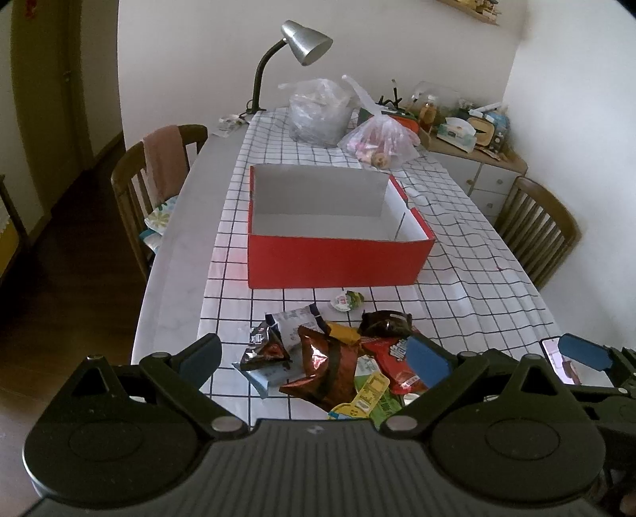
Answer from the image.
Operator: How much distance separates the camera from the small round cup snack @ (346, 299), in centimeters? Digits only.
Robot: 43.9
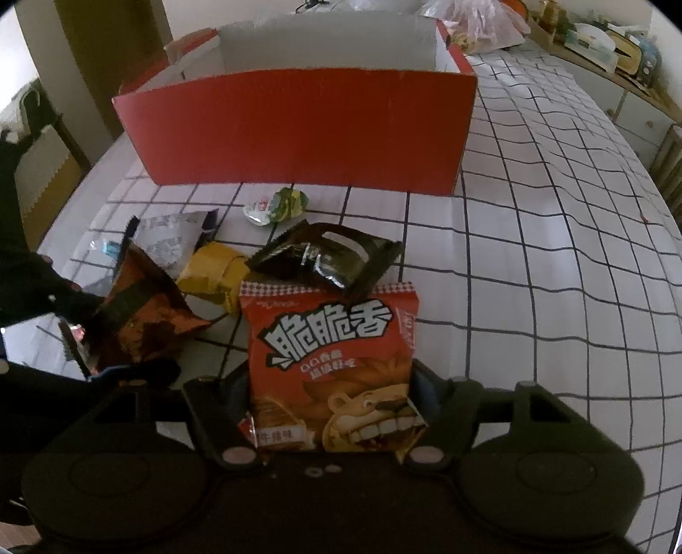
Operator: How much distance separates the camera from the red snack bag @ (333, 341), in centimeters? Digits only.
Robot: 13.1
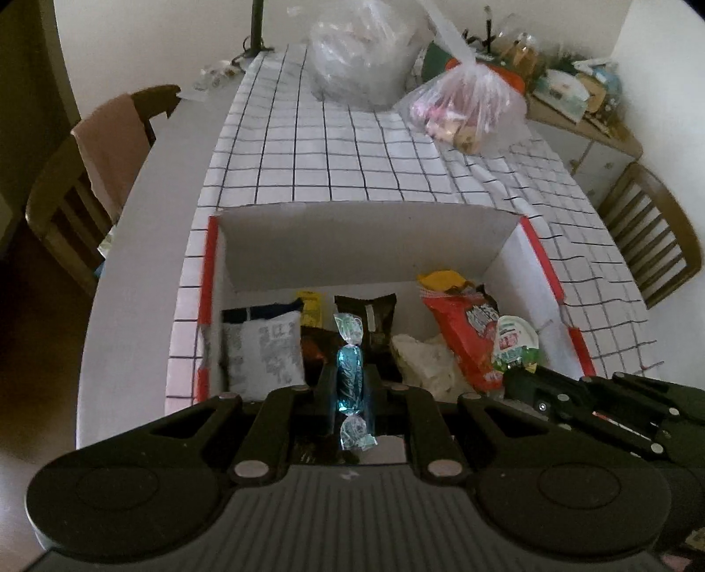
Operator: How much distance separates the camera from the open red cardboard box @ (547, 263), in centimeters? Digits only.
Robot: 25.0
